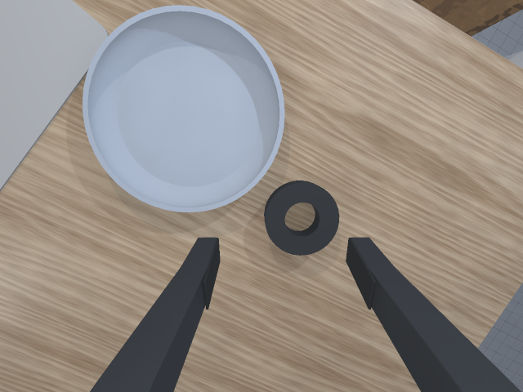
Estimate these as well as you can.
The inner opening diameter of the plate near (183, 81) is 16 cm.
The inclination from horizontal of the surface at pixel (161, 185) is 26 deg.
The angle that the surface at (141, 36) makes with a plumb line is 54 deg.
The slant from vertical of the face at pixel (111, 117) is 64 deg.
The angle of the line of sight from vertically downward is 9 deg.
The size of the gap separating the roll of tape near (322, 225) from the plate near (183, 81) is 2 cm.
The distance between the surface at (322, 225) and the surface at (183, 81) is 18 cm.
